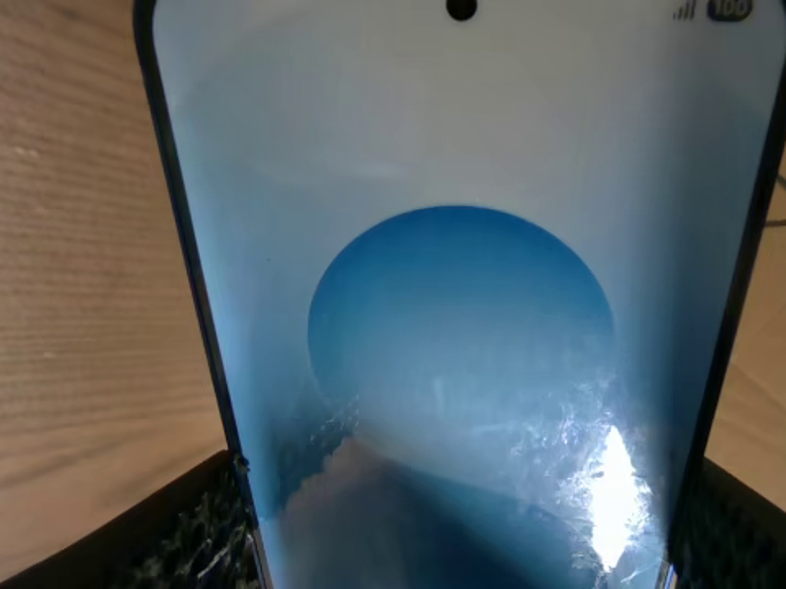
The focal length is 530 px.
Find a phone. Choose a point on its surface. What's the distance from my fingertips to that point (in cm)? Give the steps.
Where the fingertips would meet: at (462, 483), depth ≈ 9.5 cm
Phone: at (472, 170), depth ≈ 6.6 cm
Ahead = object depth − fingertip depth = 6.6 − 9.5 = -2.9 cm
Right of the fingertips ≈ 0.2 cm
Down from the fingertips ≈ -4.9 cm
Straight-line distance = √(ahead² + right² + down²) = √((-2.9)² + 0.2² + (-4.9)²) = 5.7 cm
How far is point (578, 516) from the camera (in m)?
0.086
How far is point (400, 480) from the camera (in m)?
0.085
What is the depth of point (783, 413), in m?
0.722
